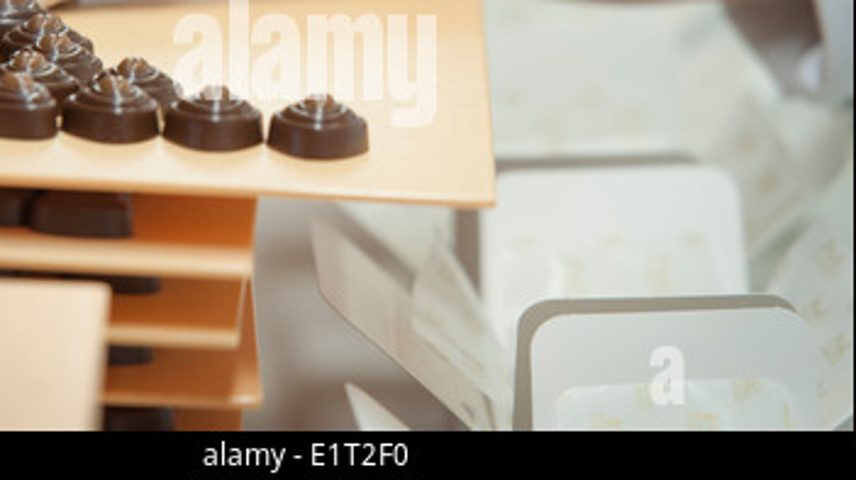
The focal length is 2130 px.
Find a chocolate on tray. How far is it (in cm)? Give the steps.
Pixel: (318, 130)
Endpoints: (269, 127), (367, 132)
Span in the image = √((367 − 269)² + (132 − 127)²) = 98 px
Real span ≈ 3.0 cm
Depth = focal length × real span ÷ span in the image = 2130 × 3.0 ÷ 98 = 65.2 cm
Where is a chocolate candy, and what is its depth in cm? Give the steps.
Pixel: (81, 213)
Endpoints: (32, 210), (130, 215)
Span in the image = √((130 − 32)² + (215 − 210)²) = 98 px
Real span ≈ 2.9 cm
Depth = focal length × real span ÷ span in the image = 2130 × 2.9 ÷ 98 = 63.0 cm
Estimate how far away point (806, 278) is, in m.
0.779
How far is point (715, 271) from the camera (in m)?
0.857
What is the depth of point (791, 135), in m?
1.019
